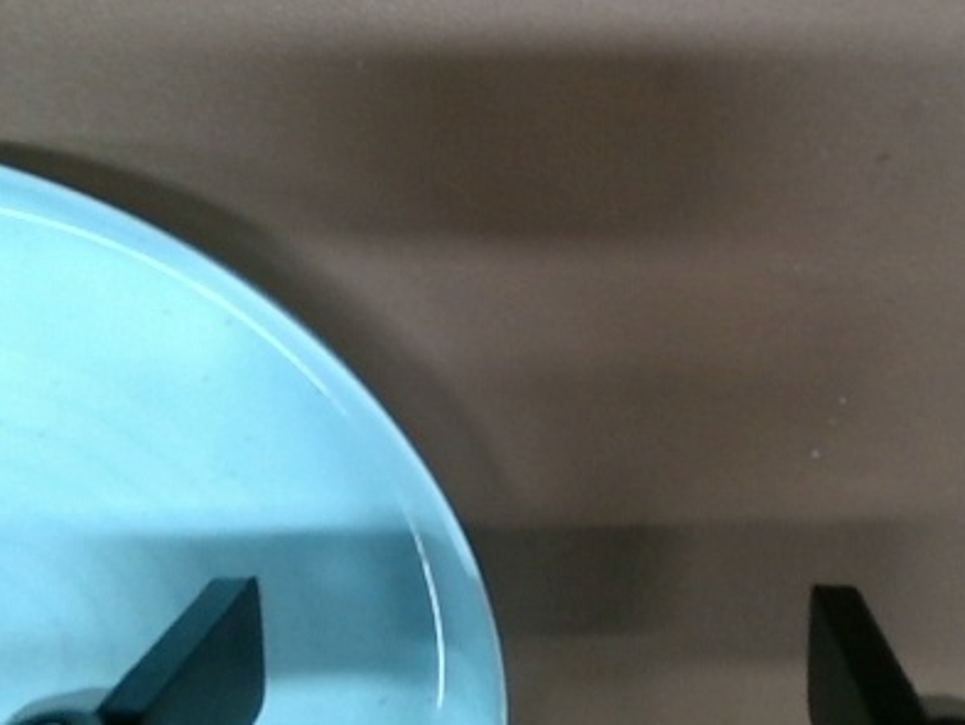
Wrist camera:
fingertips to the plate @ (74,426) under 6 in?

yes

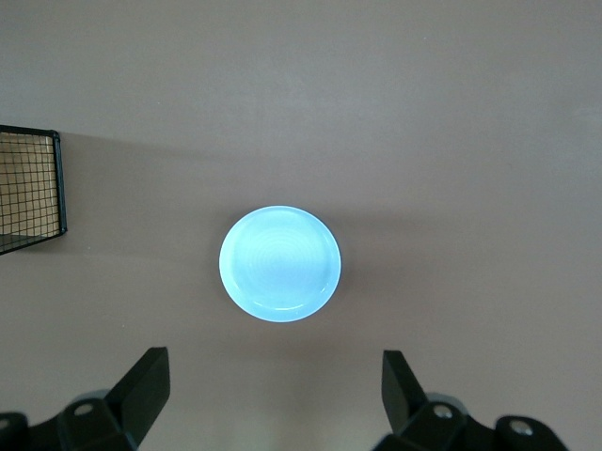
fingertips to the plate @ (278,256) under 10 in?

no

